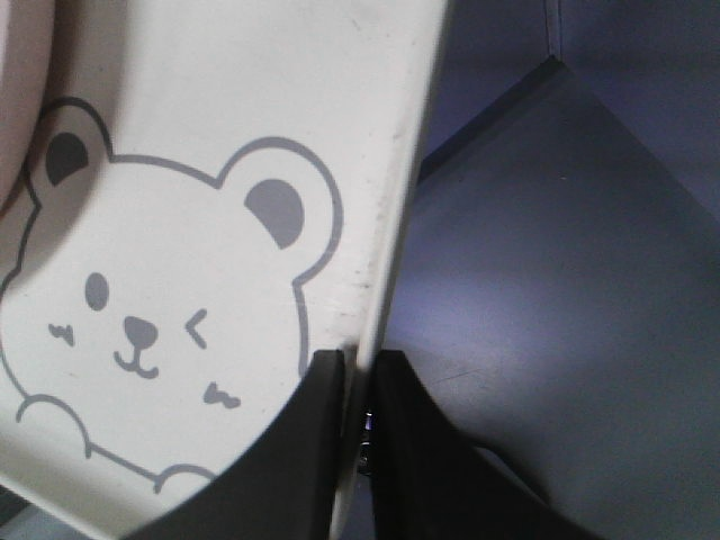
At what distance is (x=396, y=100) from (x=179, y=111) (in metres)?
0.055

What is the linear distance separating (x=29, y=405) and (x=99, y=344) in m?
0.035

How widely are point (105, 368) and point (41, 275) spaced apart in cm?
3.4

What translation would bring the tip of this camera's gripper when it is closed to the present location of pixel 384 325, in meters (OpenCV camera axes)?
(0.006, -0.013, 0.003)

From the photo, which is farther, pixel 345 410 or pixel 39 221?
pixel 39 221

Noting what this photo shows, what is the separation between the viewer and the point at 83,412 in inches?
6.16

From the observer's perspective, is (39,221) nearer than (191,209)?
No

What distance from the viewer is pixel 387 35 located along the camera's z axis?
11.8cm

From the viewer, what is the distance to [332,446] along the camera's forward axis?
82 mm

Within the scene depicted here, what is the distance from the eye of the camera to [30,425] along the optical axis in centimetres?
16.5

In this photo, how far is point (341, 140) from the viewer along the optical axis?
0.401 ft

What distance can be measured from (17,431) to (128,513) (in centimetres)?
4.7

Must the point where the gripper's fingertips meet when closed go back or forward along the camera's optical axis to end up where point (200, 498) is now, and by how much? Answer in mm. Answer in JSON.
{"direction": "back", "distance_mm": 55}

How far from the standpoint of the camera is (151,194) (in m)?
0.143

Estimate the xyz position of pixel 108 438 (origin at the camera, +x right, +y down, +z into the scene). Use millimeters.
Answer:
(-68, 51, 152)

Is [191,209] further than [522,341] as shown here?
No

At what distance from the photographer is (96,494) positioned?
0.154 metres

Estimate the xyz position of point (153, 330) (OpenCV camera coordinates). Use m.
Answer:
(-0.054, 0.021, 0.146)

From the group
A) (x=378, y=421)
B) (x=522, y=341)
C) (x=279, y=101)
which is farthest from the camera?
(x=522, y=341)

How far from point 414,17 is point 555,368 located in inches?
35.33

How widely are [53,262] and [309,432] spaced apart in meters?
0.113

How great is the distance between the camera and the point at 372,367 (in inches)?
4.20

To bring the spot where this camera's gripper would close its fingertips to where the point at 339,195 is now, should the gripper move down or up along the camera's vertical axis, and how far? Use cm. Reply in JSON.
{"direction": "up", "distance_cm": 4.3}

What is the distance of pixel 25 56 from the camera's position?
136 millimetres

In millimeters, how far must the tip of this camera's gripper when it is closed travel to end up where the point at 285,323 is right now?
23

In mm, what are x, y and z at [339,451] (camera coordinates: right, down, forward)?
(-3, 31, 87)

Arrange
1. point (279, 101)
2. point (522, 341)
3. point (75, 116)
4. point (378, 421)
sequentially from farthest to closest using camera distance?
point (522, 341) > point (75, 116) > point (279, 101) > point (378, 421)
